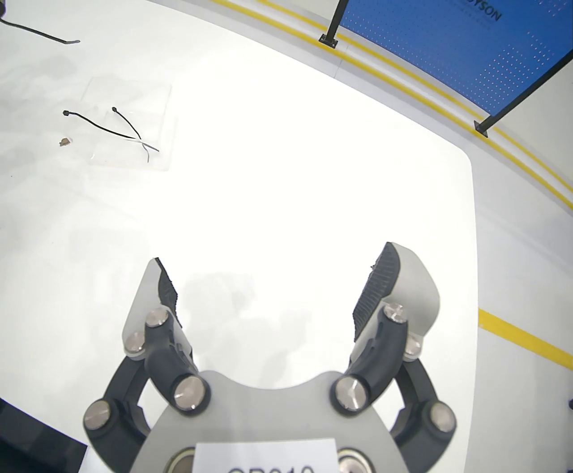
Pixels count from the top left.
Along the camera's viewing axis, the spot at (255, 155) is 29.4 centimeters out.
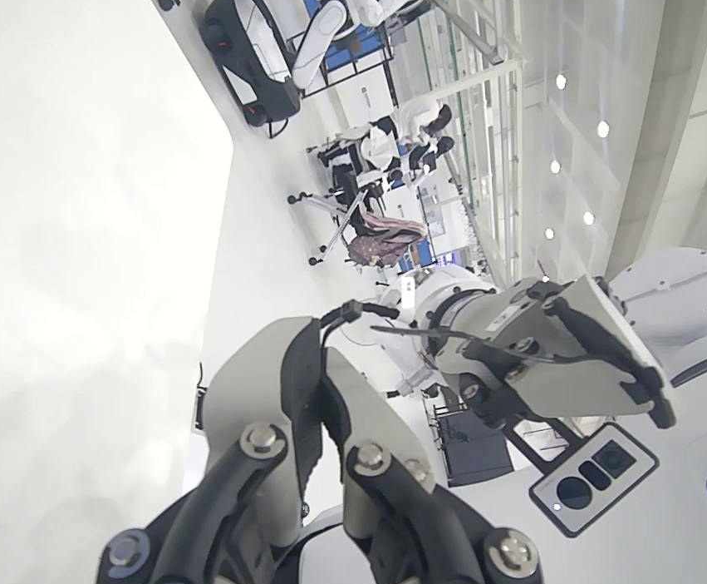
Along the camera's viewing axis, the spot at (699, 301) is 41.5 centimeters out.
